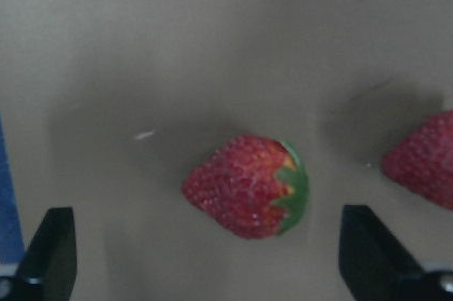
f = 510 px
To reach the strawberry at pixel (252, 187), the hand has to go right.
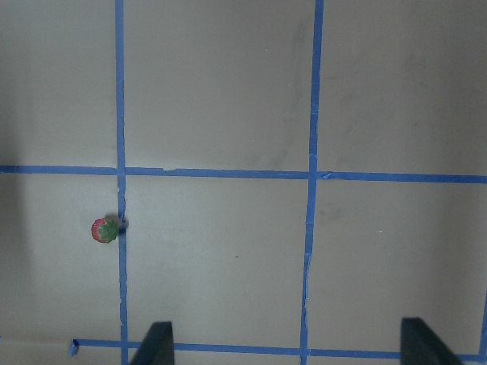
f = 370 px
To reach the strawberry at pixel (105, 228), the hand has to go left.
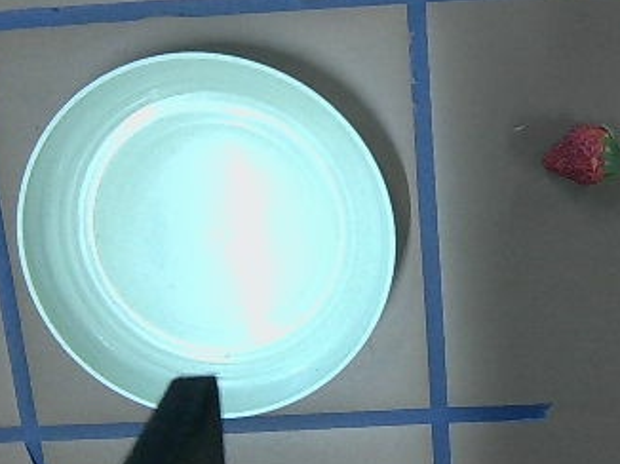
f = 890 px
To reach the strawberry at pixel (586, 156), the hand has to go right.
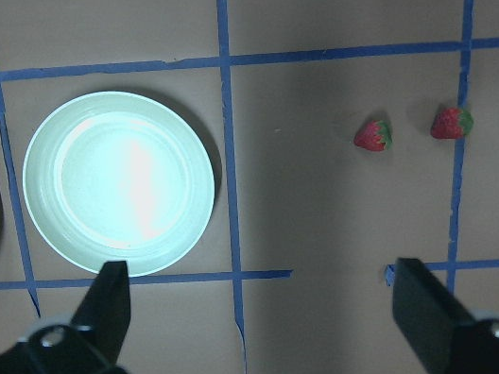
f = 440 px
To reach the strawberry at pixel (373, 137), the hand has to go right.
